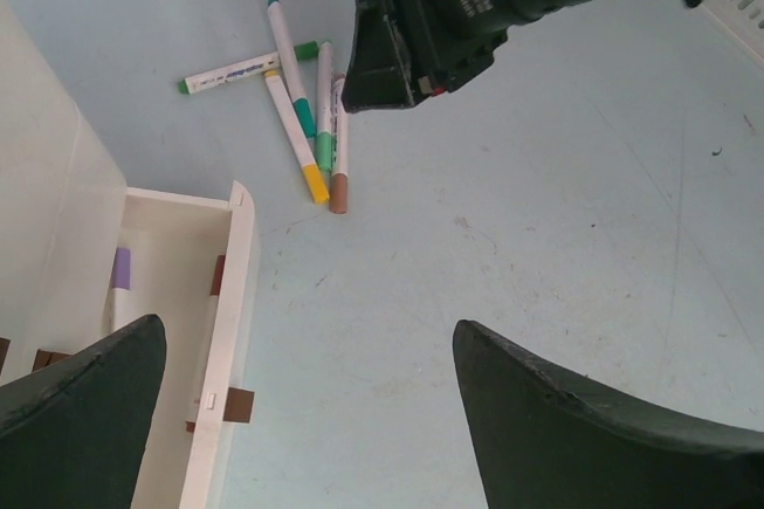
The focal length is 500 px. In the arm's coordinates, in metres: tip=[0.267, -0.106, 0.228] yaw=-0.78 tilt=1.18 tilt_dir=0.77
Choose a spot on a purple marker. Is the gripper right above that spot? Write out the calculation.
Purple marker: pixel (121, 309)
Spot straight below the gripper: (297, 386)
Gap right in the picture ≈ -0.123 m
Gap up in the picture ≈ 0.051 m
Picture right, in the arm's axes = (cos(yaw), sin(yaw)) = (cos(-0.78), sin(-0.78)) = (0.711, -0.703)
Picture up, in the arm's axes = (-sin(yaw), cos(yaw)) = (0.703, 0.711)
Move = gap right · picture right + gap up · picture up = -0.123 · (0.711, -0.703) + 0.051 · (0.703, 0.711) = (-0.052, 0.123) m
Target = tip + move = (0.267, -0.106) + (-0.052, 0.123) = (0.215, 0.017) m
Distance to move = √((-0.052)² + 0.123²) = 0.134 m
Lined up (within 0.02 m)? 0.134 ≥ 0.02, so no
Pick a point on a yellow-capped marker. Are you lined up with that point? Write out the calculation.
Yellow-capped marker: pixel (276, 87)
Spot straight below the gripper: (297, 386)
Gap right in the picture ≈ -0.019 m
Gap up in the picture ≈ 0.239 m
Picture right, in the arm's axes = (cos(yaw), sin(yaw)) = (cos(-0.78), sin(-0.78)) = (0.711, -0.703)
Picture up, in the arm's axes = (-sin(yaw), cos(yaw)) = (0.703, 0.711)
Move = gap right · picture right + gap up · picture up = -0.019 · (0.711, -0.703) + 0.239 · (0.703, 0.711) = (0.155, 0.183) m
Target = tip + move = (0.267, -0.106) + (0.155, 0.183) = (0.422, 0.077) m
Distance to move = √(0.155² + 0.183²) = 0.240 m
Lined up (within 0.02 m)? 0.240 ≥ 0.02, so no
